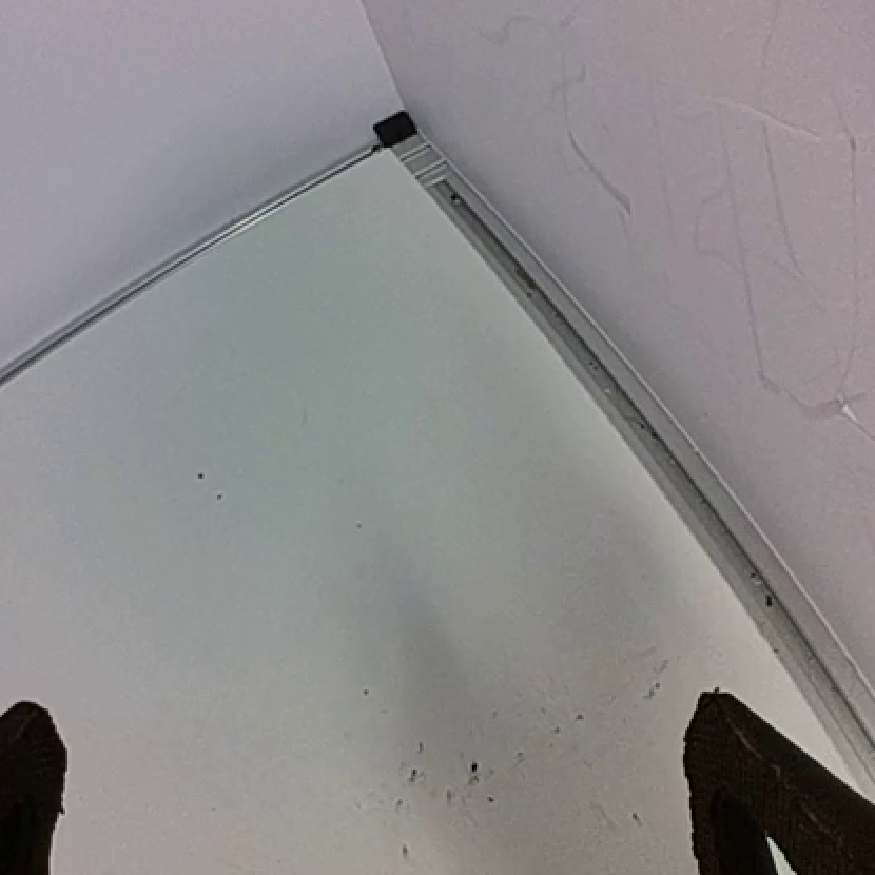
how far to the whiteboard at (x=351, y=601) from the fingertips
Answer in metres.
0.248 metres
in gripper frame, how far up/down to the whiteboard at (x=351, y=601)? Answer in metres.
0.156 metres down
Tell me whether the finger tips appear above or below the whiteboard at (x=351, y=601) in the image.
below
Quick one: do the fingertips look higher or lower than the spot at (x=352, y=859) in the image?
higher
